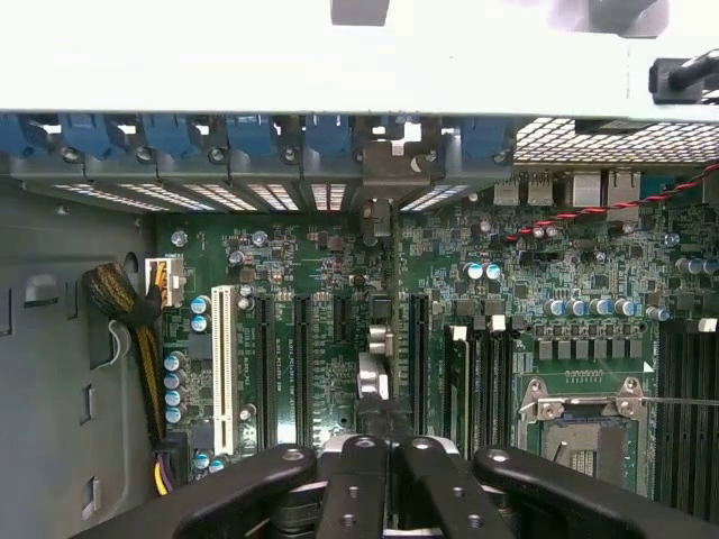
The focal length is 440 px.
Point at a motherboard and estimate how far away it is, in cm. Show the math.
Pixel: (515, 334)
Endpoints: (161, 325), (671, 344)
Size in the image = √((671 - 161)² + (344 - 325)²) = 510 px
Actual size ≈ 28.2 cm
Depth = focal length · actual size / size in the image = 440 · 28.2 / 510 = 24.3 cm
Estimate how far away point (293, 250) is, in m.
0.236
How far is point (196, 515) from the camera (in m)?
0.079
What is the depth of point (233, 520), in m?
0.086
